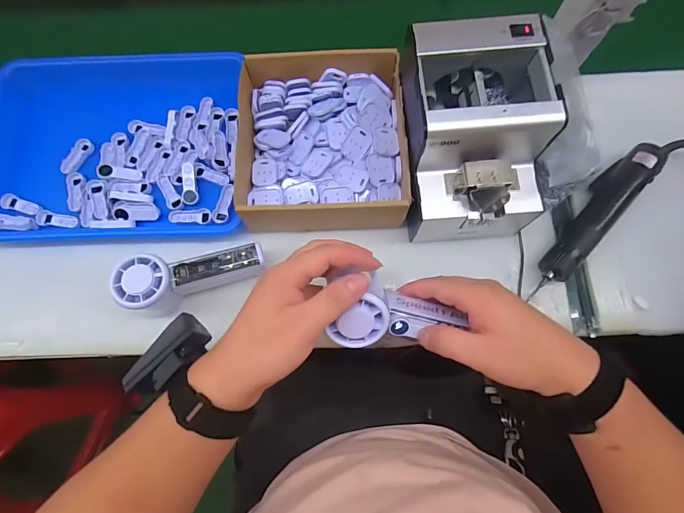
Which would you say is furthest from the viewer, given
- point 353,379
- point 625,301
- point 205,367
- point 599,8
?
point 353,379

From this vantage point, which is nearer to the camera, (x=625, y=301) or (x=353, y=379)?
(x=625, y=301)

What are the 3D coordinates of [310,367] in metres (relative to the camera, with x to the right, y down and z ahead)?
(-0.044, 0.153, 0.509)

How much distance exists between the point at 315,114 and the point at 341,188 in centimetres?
10.9

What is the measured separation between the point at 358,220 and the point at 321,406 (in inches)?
10.21

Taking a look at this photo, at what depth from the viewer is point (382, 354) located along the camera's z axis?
21.26 inches

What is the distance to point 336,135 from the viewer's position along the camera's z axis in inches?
17.63

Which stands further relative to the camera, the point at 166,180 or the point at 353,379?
the point at 353,379

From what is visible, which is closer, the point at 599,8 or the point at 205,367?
the point at 205,367

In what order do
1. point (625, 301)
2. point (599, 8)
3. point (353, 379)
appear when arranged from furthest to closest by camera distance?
point (353, 379)
point (625, 301)
point (599, 8)

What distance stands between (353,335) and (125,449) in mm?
197

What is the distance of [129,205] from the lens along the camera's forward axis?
1.452ft

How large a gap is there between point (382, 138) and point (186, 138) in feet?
0.822

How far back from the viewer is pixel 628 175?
16.58 inches

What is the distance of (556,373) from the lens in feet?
0.915

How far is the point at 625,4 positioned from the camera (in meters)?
0.354

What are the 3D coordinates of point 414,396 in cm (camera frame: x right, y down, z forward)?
(10.3, 19.9, 52.2)

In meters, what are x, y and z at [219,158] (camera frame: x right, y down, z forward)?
(-0.153, -0.122, 0.460)

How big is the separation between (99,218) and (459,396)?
519mm

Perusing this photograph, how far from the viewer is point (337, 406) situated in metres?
0.509

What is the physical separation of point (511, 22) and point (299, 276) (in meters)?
0.312

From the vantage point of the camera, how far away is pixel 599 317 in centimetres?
41.5

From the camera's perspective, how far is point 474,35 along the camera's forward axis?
0.342 metres
